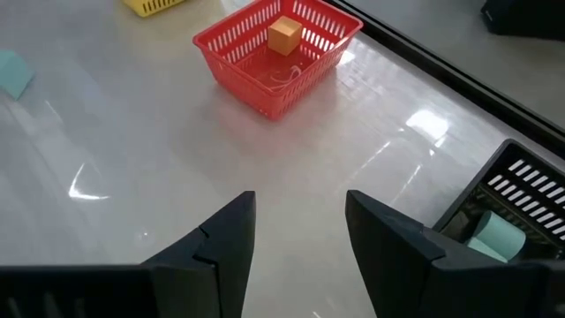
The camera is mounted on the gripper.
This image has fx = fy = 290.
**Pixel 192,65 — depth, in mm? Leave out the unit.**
342

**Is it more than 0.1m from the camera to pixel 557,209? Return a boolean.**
True

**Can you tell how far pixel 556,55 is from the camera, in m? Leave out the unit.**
1.851

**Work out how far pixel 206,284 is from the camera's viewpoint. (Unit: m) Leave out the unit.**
0.052

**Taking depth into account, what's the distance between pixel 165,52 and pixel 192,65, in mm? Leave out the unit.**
42

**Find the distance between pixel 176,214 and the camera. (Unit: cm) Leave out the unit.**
24.6

